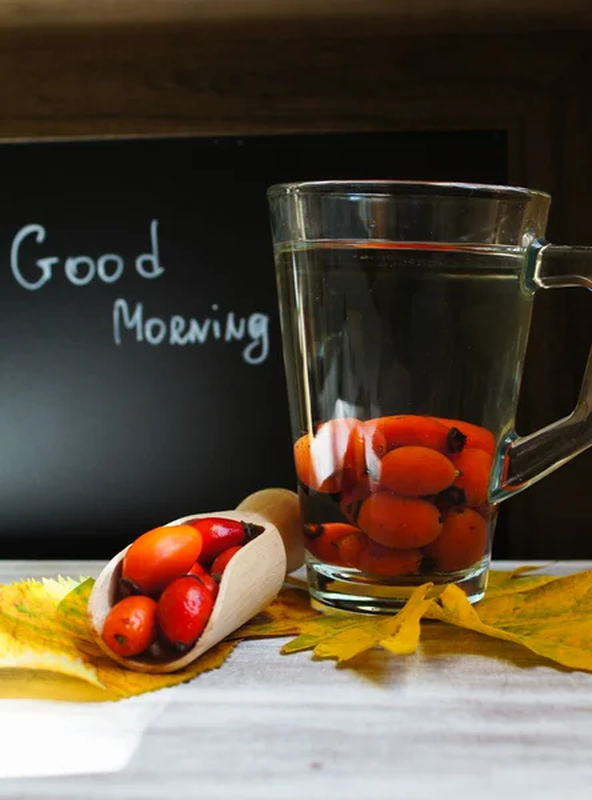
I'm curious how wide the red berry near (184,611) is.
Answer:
13 mm
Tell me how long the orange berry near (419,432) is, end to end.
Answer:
27 mm
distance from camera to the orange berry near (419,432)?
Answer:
379 mm
